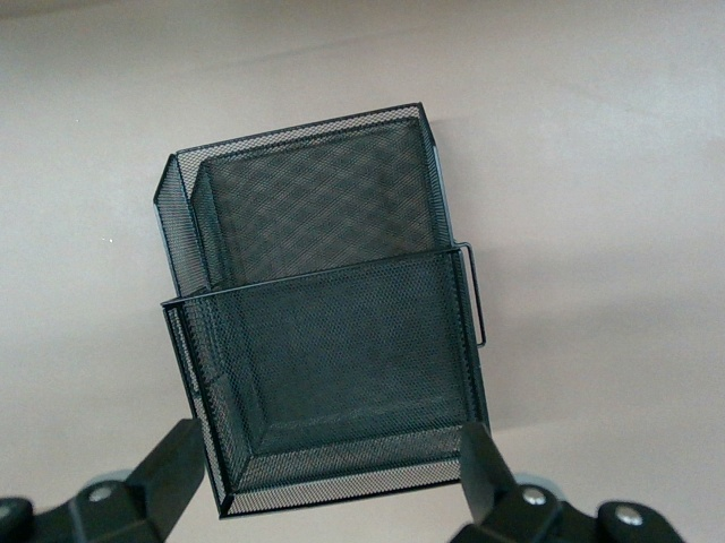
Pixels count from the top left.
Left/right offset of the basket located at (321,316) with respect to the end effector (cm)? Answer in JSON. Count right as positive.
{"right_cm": -3.7}
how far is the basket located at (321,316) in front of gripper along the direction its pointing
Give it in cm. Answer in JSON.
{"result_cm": 34.1}
